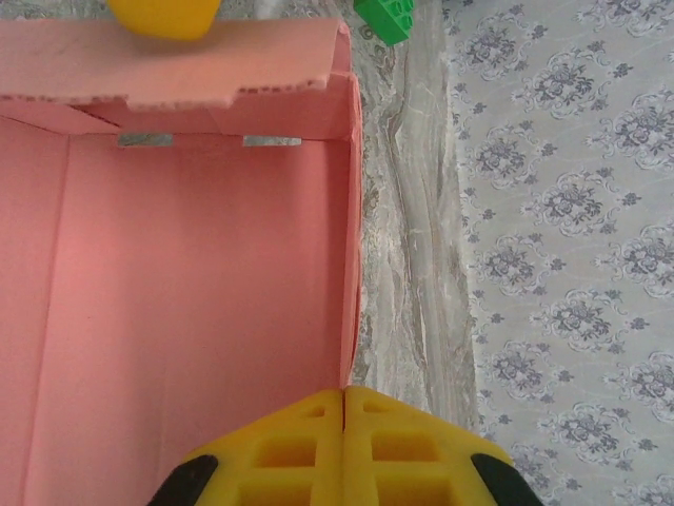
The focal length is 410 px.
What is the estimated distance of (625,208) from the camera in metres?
0.378

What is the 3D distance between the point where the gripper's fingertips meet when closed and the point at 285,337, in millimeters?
41

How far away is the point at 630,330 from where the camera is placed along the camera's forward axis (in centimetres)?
38.5

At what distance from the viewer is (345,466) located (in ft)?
0.200

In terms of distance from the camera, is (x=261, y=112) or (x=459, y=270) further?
(x=459, y=270)

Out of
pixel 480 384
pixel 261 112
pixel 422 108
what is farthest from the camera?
pixel 480 384

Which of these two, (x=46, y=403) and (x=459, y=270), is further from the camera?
(x=459, y=270)

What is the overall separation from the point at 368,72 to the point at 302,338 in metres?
0.237

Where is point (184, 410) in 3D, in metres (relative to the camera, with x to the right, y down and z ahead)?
(-0.048, 0.049, 0.129)

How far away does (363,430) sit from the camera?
0.072m

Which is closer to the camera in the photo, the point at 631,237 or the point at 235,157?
the point at 235,157

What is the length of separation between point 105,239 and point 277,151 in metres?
0.064

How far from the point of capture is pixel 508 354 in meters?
0.454

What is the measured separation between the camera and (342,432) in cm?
7.1

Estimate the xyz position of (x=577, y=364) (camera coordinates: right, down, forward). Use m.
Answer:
(0.243, 0.113, 0.415)

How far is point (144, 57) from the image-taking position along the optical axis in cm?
8.6

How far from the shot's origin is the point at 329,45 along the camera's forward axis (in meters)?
0.086

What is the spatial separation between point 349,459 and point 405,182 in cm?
29.4

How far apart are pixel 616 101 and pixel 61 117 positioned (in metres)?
0.435

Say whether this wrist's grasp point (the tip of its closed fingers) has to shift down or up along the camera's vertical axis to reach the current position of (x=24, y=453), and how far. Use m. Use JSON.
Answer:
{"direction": "down", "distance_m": 0.025}

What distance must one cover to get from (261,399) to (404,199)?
0.781ft

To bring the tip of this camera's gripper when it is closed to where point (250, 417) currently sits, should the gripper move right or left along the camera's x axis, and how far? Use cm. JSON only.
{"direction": "left", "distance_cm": 2.8}

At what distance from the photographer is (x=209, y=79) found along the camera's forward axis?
0.274 ft

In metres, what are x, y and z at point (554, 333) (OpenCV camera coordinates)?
(0.224, 0.083, 0.424)

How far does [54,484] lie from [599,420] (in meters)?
0.459

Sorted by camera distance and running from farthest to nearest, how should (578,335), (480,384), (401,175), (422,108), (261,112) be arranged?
1. (480,384)
2. (578,335)
3. (422,108)
4. (401,175)
5. (261,112)

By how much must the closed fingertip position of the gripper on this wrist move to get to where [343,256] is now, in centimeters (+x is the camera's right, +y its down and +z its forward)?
(0.1, -3.4, 3.6)
